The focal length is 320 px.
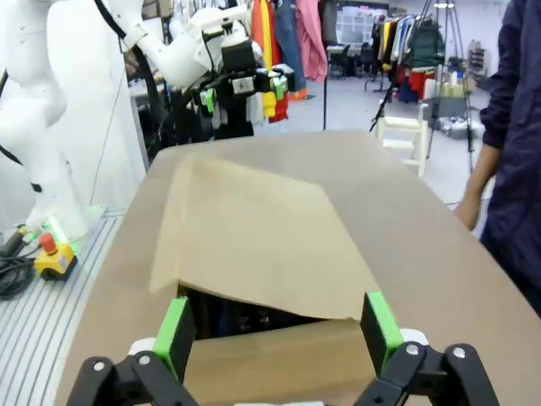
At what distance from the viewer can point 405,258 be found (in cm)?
42.0

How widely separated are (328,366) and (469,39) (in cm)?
657.3

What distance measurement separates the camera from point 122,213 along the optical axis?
841 millimetres

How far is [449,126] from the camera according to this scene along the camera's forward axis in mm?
3260

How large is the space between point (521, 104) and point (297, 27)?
1.597 metres

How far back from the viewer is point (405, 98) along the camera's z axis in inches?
162.23

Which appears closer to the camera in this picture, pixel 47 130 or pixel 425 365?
pixel 425 365

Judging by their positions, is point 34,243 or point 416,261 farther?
point 34,243

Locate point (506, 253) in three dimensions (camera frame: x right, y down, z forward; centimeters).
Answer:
(39.6, 8.3, 43.0)

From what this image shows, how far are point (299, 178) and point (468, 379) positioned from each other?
23.01 inches

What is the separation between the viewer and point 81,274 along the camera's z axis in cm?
62.8

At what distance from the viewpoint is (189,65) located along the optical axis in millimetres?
549

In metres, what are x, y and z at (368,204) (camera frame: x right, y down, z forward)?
(0.173, 0.002, 0.547)

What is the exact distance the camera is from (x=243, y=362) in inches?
8.87

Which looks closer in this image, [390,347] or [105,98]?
[390,347]

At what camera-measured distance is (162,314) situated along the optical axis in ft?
1.201

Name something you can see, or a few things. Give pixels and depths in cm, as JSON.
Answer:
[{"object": "box", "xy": [281, 363], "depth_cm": 23.4}]

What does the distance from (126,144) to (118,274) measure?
1509 millimetres
